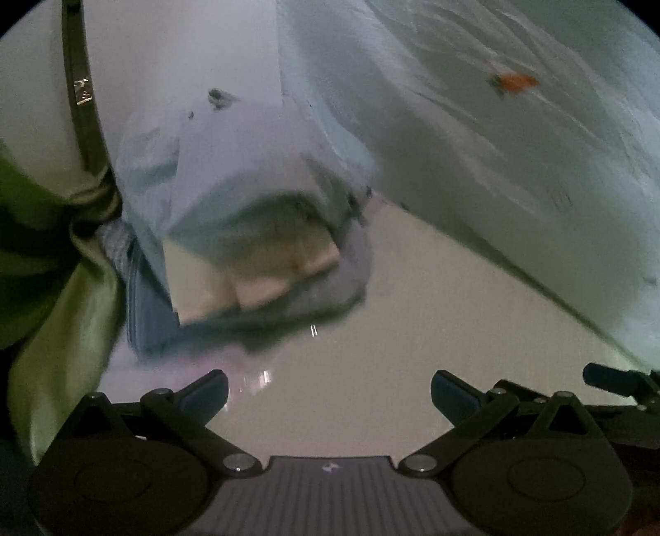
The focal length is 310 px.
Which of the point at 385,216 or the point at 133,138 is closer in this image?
the point at 133,138

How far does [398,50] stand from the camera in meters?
0.36

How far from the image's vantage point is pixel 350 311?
38.1 centimetres

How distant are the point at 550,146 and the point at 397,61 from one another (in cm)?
26.5

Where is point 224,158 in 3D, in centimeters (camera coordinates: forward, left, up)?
(24.2, 9.4, 12.3)

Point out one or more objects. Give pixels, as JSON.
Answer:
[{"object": "green cloth", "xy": [54, 288]}]

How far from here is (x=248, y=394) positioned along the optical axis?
0.967 feet

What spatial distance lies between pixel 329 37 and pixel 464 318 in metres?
0.54

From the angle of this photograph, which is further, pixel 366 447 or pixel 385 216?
pixel 385 216

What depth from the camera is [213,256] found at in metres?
0.28

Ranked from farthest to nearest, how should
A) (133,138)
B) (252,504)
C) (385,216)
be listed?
(385,216) → (133,138) → (252,504)

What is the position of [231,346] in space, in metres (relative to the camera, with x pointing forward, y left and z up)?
(0.328, 0.110, -0.054)

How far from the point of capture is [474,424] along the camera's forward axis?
74 millimetres

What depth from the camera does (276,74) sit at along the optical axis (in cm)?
49.9

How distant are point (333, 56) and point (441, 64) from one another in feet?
0.71

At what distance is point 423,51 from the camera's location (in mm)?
334

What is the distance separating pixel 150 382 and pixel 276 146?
0.27 metres

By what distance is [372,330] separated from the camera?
36.6 cm
